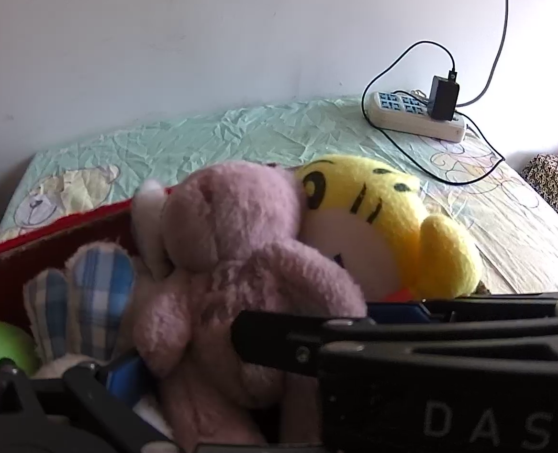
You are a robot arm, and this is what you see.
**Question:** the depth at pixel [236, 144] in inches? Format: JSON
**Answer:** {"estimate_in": 19.1}

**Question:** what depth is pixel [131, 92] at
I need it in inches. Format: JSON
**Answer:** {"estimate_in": 19.8}

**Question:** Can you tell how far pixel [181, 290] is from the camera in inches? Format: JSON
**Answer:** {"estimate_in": 5.0}

